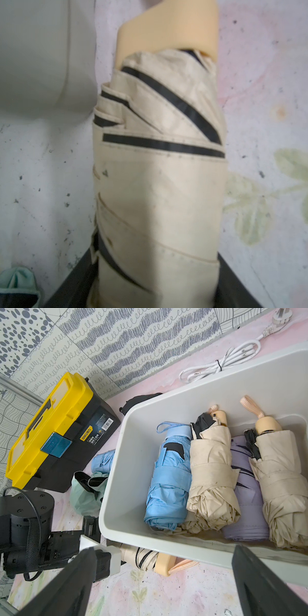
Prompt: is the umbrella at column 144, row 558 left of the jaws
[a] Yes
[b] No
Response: [a]

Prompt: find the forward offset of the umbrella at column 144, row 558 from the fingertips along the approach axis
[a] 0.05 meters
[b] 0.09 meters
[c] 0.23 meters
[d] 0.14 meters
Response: [d]

